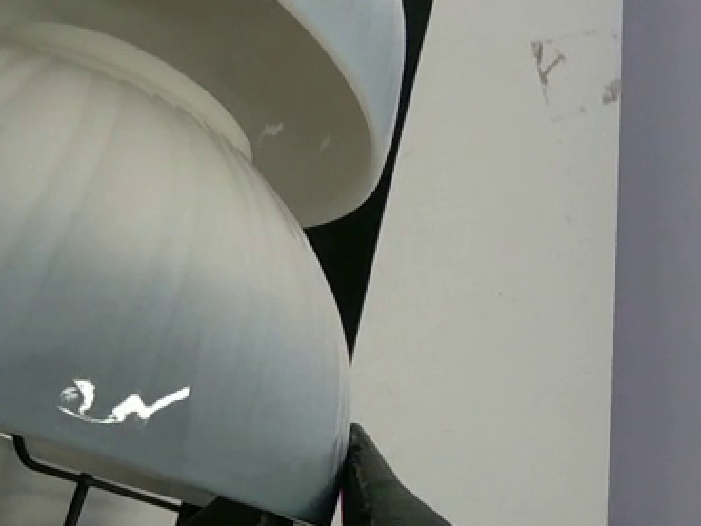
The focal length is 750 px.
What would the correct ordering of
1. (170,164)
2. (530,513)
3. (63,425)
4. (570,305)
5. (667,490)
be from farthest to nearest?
(667,490) → (570,305) → (530,513) → (170,164) → (63,425)

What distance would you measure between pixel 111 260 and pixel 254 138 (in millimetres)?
59

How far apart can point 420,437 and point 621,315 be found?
247 millimetres

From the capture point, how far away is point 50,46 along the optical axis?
115 mm

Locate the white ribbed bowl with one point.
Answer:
(8, 309)

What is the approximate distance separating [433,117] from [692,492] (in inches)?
11.89

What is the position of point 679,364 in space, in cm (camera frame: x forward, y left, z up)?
(48.5, -21.2, -6.6)

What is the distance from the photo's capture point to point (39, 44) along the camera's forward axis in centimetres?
11.4

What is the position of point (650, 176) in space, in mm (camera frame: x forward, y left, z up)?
(515, -200, 57)

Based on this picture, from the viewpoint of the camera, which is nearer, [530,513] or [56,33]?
[56,33]

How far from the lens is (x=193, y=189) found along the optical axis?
0.10m

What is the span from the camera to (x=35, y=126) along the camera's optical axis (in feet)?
0.30

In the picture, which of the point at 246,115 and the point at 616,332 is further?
the point at 616,332

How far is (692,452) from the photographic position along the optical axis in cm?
47.1

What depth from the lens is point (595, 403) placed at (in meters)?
0.45

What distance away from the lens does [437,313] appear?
13.32 inches

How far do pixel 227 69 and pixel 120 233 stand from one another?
0.05 metres

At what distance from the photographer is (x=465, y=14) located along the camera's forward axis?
371 mm

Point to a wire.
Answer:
(77, 504)
